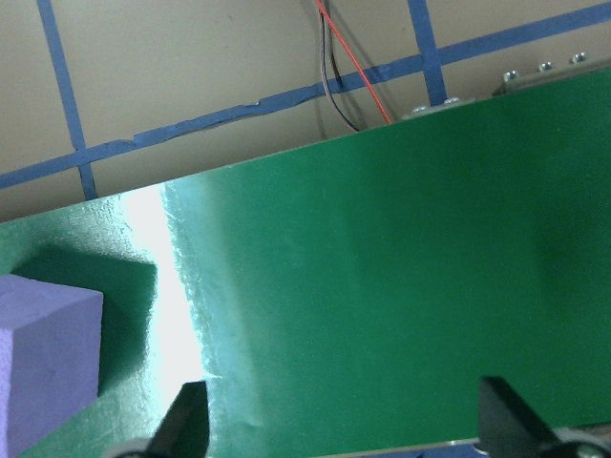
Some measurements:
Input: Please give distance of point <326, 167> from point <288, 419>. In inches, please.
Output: In the real scene, point <326, 167> and point <288, 419> are separated by 4.8 in, point to point.
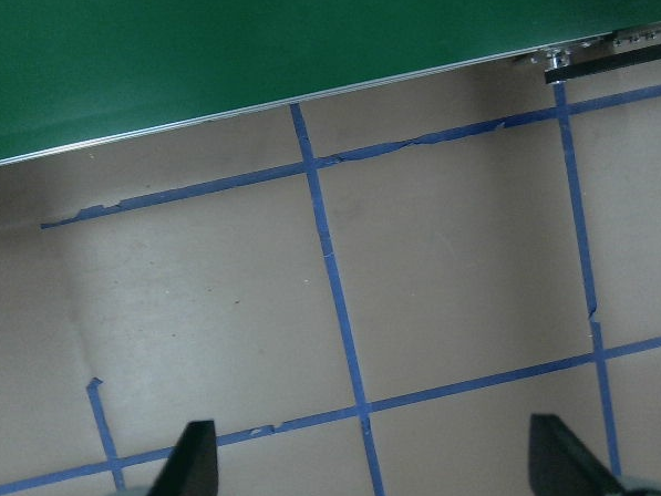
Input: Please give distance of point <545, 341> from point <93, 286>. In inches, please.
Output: In the real scene, point <545, 341> and point <93, 286> are separated by 17.0 in, point to point.
